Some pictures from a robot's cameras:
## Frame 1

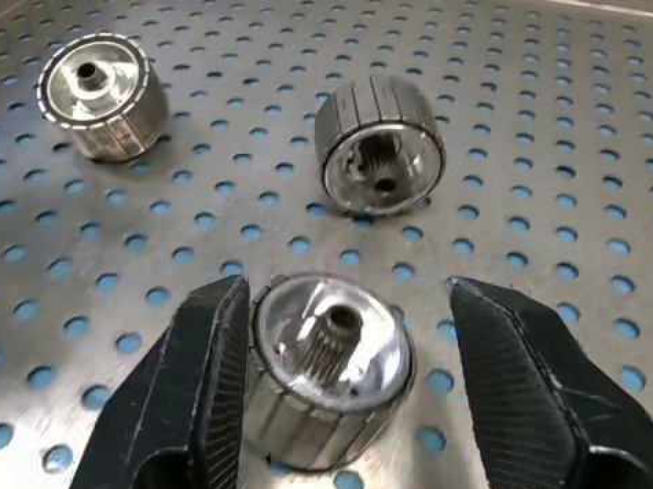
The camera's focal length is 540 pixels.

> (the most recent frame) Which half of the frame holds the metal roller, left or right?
left
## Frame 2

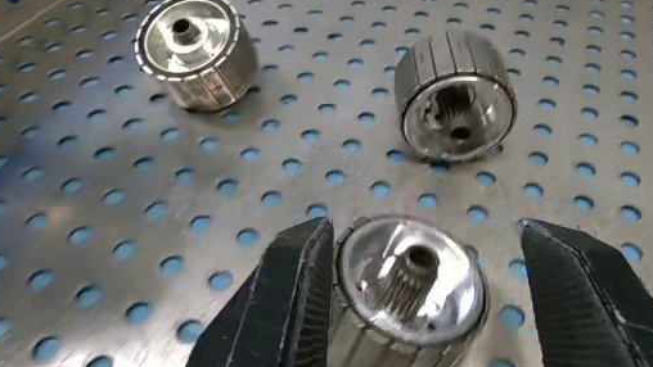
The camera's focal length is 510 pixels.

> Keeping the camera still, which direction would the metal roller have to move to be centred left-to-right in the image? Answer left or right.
right
